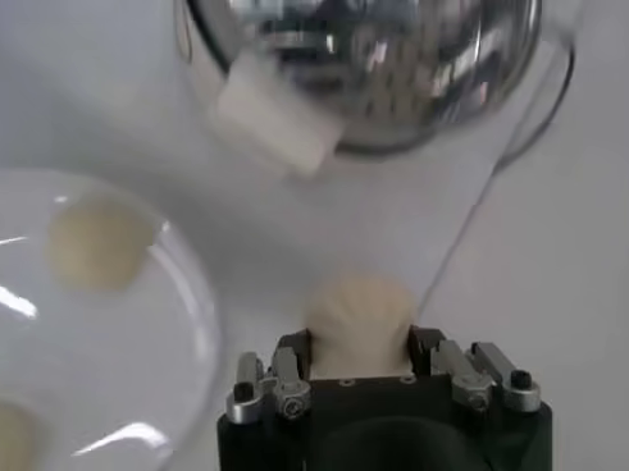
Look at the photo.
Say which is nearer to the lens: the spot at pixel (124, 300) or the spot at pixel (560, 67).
The spot at pixel (124, 300)
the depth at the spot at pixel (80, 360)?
41.4 cm
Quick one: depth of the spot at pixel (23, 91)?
40.2 cm
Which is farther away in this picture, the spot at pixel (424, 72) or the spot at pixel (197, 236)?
The spot at pixel (197, 236)
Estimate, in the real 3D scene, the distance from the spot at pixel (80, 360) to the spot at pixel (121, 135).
22.3 cm
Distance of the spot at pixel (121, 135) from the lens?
43.3 cm
